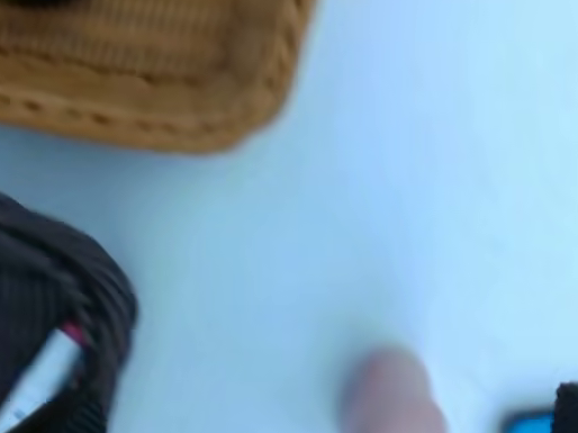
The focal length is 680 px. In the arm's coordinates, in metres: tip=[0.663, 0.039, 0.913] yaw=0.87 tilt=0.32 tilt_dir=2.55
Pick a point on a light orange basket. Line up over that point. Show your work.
Light orange basket: at (171, 60)
Going straight down, the gripper lands at: (323, 276)
Gap right in the picture ~ -0.066 m
Gap up in the picture ~ 0.095 m
Picture right, in the arm's axes = (cos(yaw), sin(yaw)) = (cos(0.87), sin(0.87)) = (0.645, 0.764)
Picture up, in the arm's axes = (-sin(yaw), cos(yaw)) = (-0.764, 0.645)
Move = gap right * picture right + gap up * picture up = -0.066 * (0.645, 0.764) + 0.095 * (-0.764, 0.645) = (-0.115, 0.011) m
Goal = tip + move = (0.663, 0.039) + (-0.115, 0.011) = (0.548, 0.050) m
Length of the move = sqrt((-0.115)**2 + 0.011**2) = 0.116 m
Lined up before moving (within 0.02 m)? 0.116 >= 0.02, so no
